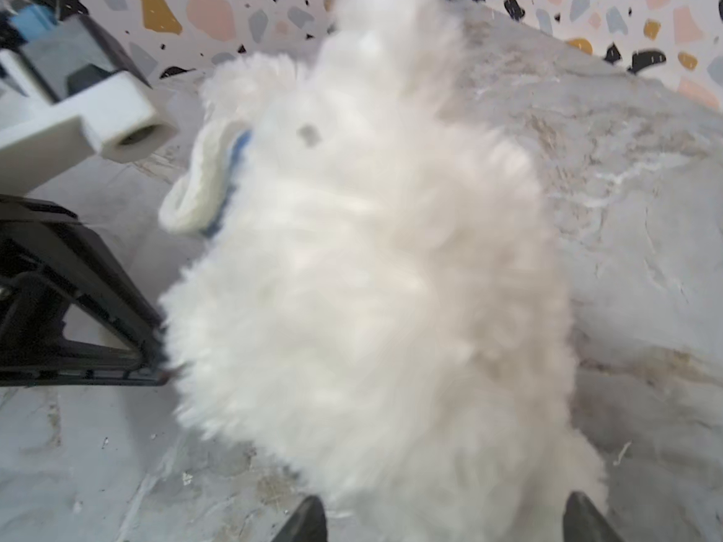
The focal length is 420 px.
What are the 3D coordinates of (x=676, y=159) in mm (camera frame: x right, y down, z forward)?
(315, -106, 367)

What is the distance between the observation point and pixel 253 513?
22.8 cm

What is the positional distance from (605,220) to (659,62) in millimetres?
323

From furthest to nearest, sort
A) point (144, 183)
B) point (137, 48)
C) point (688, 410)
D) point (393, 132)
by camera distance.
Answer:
point (137, 48) → point (144, 183) → point (688, 410) → point (393, 132)

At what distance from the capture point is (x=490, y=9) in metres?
0.662

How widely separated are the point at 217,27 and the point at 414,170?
2.144 ft

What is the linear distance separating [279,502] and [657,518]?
0.196 m

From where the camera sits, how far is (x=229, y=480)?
24.2 cm

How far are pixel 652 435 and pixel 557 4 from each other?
609mm

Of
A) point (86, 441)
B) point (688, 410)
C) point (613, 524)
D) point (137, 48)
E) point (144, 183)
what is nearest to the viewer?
point (613, 524)

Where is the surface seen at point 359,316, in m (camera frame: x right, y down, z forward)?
(0.000, 0.009, 0.086)

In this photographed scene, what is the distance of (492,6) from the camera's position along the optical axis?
694 mm

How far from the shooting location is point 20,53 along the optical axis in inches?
7.92

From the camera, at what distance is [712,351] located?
236 millimetres

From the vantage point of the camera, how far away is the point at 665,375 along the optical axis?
23.2 cm

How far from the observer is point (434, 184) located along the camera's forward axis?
0.294 ft

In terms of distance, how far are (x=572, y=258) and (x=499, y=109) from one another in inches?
8.90

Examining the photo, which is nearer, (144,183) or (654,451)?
(654,451)

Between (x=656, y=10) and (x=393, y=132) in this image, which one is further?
(x=656, y=10)

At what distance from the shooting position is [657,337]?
0.819ft

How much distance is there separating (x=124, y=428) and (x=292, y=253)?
234 millimetres

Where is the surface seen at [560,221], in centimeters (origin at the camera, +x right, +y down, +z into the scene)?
(17.1, -4.0, 33.3)
